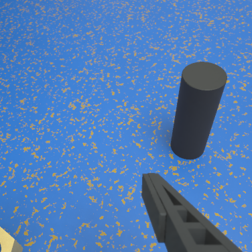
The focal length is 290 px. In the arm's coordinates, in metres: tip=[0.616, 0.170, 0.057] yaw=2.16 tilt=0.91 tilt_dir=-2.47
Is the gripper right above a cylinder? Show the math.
Cylinder: at (196, 108)
Where the gripper would land if it went straight down: (88, 244)
Error right in the picture: about 0.070 m
Error up in the picture: about 0.058 m
Picture right, in the arm's axes = (cos(yaw), sin(yaw)) = (cos(2.16), sin(2.16)) = (-0.556, 0.831)
Picture up, in the arm's axes = (-sin(yaw), cos(yaw)) = (-0.831, -0.556)
Move = error right * picture right + error up * picture up = 0.070 * (-0.556, 0.831) + 0.058 * (-0.831, -0.556) = (-0.087, 0.026) m
Target = tip + move = (0.616, 0.170) + (-0.087, 0.026) = (0.529, 0.196) m
Length of the move = sqrt((-0.087)^2 + 0.026^2) = 0.091 m
Lined up (within 0.02 m)? 0.091 >= 0.02, so no
